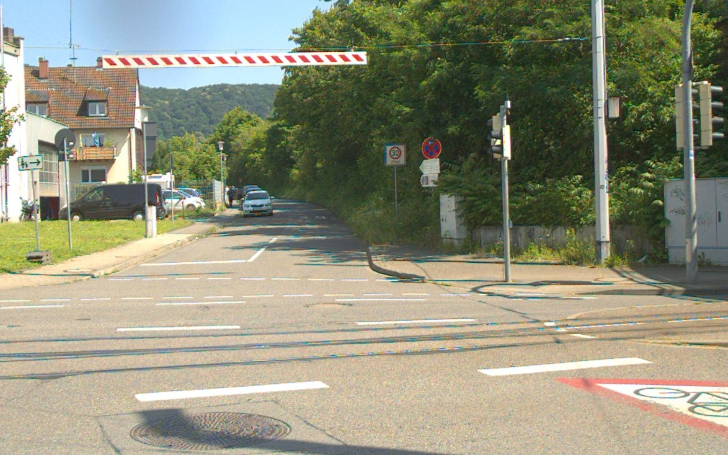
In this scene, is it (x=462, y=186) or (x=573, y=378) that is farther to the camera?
(x=462, y=186)

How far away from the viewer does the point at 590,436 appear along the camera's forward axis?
21.3ft

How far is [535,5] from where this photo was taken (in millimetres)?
24331

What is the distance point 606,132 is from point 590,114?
320 centimetres

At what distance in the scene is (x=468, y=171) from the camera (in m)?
29.3

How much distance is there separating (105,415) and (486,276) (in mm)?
13991

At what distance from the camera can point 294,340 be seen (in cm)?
1055

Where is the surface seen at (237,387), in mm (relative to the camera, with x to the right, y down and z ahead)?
(-993, 1202, 7865)

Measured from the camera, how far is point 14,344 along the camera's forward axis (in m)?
10.6

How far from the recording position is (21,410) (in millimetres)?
7226

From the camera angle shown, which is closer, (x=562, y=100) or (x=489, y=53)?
(x=562, y=100)

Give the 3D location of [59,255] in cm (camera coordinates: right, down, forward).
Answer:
(-750, 65, 2440)

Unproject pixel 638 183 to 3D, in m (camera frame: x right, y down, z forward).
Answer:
(6.52, -1.00, 24.12)

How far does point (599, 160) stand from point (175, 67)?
360 inches

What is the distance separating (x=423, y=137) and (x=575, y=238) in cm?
745

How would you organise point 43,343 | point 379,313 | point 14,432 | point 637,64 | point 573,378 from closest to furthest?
point 14,432 < point 573,378 < point 43,343 < point 379,313 < point 637,64

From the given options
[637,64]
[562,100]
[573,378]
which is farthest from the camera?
[562,100]

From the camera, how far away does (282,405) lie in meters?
7.23

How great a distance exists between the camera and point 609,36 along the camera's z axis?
24.1 m

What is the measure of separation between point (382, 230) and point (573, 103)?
7.76m

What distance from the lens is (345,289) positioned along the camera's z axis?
18633mm

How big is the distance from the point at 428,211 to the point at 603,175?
748 cm
